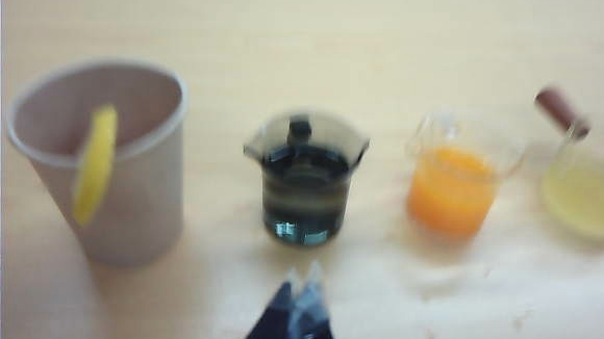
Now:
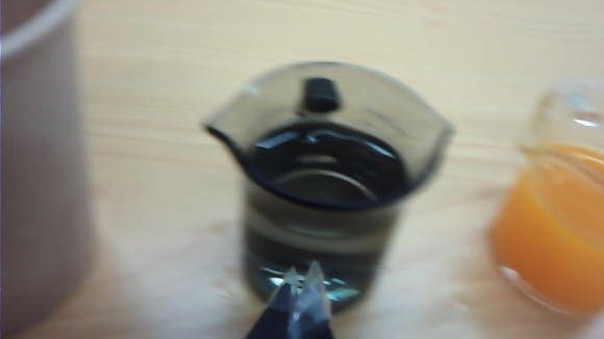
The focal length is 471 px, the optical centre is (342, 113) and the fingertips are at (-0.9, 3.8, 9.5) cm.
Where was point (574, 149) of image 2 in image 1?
[441, 150]
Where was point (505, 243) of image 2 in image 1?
[413, 204]
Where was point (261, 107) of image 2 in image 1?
[270, 137]
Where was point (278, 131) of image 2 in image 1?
[279, 150]
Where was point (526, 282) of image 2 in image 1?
[425, 224]
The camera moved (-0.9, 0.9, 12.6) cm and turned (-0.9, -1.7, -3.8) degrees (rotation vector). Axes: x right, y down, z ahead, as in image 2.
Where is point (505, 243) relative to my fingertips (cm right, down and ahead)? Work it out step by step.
Match in image 1: (413, 204)
Lens distortion: small
With the camera's turn undone = (413, 204) rotated by (0.9, 1.7, 3.8) degrees = (421, 202)
Shift in x = 421 - 505 = -84 px
Pixels from centre = 421 - 342 = 79 px
Depth = (focal length * move right - pixels from centre * move ahead) / shift = (471 * (-0.9) - 79 * 12.6) / (-84) = (-423.9 - 995.4) / (-84) = -1419.3 / (-84) = 16.9 cm
Right of the camera = (x - centre x) * depth / focal length = (505 - 342) * 16.9 / 471 = 5.8 cm
Down from the camera = (y - centre y) * depth / focal length = (243 - 113) * 16.9 / 471 = 4.7 cm
From the fingertips = (right, down, depth) - fingertips = (5.8, 4.7, 16.9) - (-0.9, 3.8, 9.5) = (6.7, 0.9, 7.4) cm
Between the fingers? no
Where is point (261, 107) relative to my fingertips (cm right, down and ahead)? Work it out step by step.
Match in image 1: (270, 137)
Lens distortion: small
With the camera's turn undone = (270, 137) rotated by (0.9, 1.7, 3.8) degrees = (283, 125)
Shift in x = 283 - 261 = 22 px
Pixels from centre = 283 - 342 = -59 px
Depth = (focal length * move right - pixels from centre * move ahead) / shift = (471 * (-0.9) - (-59) * 12.6) / 22 = (-423.9 - (-743.4)) / 22 = 319.5 / 22 = 14.5 cm
Right of the camera = (x - centre x) * depth / focal length = (261 - 342) * 14.5 / 471 = -2.5 cm
Down from the camera = (y - centre y) * depth / focal length = (107 - 113) * 14.5 / 471 = -0.2 cm
From the fingertips = (right, down, depth) - fingertips = (-2.5, -0.2, 14.5) - (-0.9, 3.8, 9.5) = (-1.6, -4.0, 5.0) cm
Between the fingers? no
